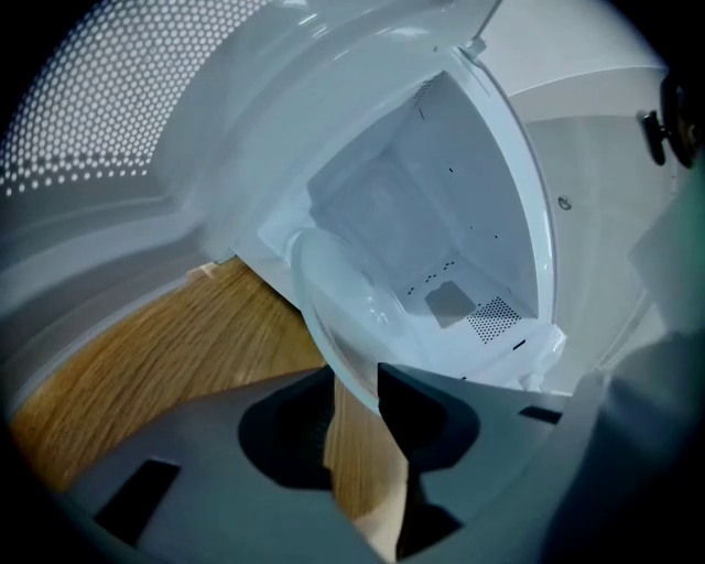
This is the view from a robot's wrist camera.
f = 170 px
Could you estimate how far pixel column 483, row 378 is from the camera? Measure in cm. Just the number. 18.7
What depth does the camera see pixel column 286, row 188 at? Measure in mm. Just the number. 97
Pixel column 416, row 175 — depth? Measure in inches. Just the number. 10.2
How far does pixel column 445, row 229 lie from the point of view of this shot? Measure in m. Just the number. 0.316
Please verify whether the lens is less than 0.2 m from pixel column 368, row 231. Nope.
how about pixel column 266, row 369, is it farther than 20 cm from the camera Nope.
